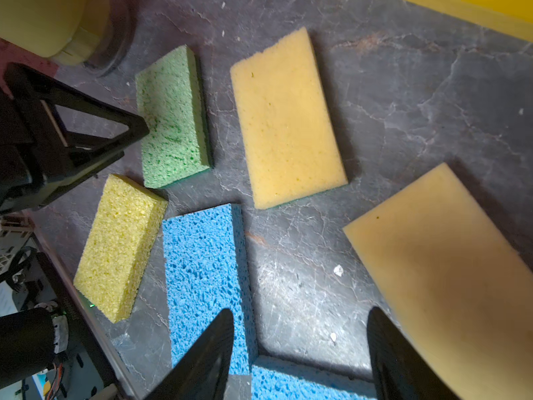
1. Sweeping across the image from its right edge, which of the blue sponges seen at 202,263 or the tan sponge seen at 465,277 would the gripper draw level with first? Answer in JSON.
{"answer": "the tan sponge"}
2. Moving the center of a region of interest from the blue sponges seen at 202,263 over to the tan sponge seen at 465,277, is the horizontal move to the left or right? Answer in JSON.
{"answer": "right"}
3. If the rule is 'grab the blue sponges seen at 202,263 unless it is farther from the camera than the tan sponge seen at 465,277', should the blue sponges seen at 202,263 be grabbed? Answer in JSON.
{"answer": "no"}
